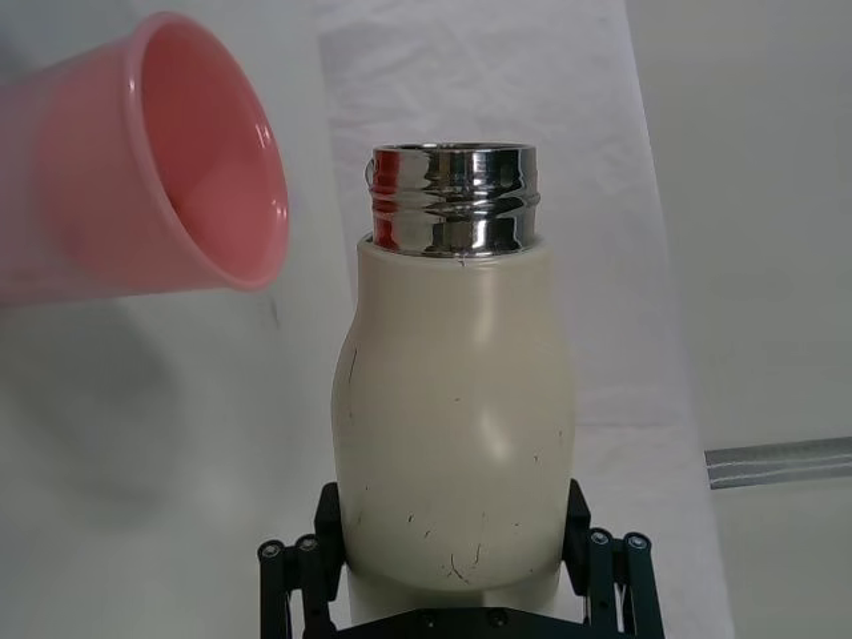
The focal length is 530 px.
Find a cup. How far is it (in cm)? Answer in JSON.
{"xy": [143, 185], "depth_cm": 10.4}
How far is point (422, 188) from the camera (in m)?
0.117
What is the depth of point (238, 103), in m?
0.151
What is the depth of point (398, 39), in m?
0.563
